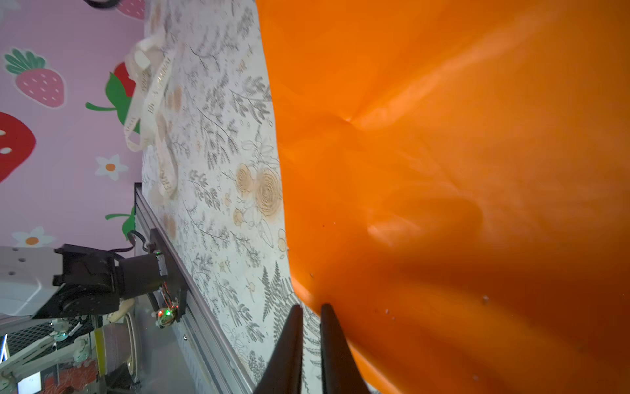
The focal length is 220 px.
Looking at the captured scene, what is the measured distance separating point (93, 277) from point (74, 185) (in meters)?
0.350

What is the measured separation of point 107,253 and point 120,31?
1.514 feet

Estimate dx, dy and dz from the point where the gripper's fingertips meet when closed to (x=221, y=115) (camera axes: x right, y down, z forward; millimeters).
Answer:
(-97, -129, 148)

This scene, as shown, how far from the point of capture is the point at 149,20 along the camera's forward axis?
0.435m

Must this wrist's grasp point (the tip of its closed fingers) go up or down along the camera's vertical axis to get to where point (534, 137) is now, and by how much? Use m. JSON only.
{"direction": "up", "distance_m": 0.063}

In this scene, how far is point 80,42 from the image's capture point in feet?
1.504

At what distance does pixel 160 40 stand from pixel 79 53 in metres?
0.228

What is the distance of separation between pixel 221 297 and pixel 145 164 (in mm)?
410

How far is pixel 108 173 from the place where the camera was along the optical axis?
1.818 feet

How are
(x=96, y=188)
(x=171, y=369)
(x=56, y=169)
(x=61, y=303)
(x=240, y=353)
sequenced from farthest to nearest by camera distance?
(x=96, y=188) → (x=56, y=169) → (x=171, y=369) → (x=61, y=303) → (x=240, y=353)

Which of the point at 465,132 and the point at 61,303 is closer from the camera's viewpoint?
the point at 465,132

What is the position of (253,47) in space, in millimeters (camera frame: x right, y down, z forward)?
(-51, -120, 197)

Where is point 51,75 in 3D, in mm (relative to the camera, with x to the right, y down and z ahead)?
(-524, -219, 444)

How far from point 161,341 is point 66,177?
411 millimetres

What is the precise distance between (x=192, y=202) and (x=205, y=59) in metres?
0.177

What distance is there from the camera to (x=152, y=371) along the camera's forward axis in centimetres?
53.9

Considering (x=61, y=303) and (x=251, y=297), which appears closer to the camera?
(x=251, y=297)

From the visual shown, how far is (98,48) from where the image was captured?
478 mm

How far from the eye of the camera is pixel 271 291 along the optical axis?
7.62 inches

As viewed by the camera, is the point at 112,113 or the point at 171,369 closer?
the point at 171,369

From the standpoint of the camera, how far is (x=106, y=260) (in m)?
0.345

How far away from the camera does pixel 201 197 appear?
29.3 cm

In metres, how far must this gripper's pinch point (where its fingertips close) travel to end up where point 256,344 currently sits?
0.158

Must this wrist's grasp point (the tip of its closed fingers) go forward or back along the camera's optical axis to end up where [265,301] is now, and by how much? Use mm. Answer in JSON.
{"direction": "forward", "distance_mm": 105}

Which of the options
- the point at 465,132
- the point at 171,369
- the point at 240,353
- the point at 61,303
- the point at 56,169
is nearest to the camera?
the point at 465,132

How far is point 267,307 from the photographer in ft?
0.652

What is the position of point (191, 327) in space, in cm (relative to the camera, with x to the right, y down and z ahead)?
(-18.3, 19.4, 33.6)
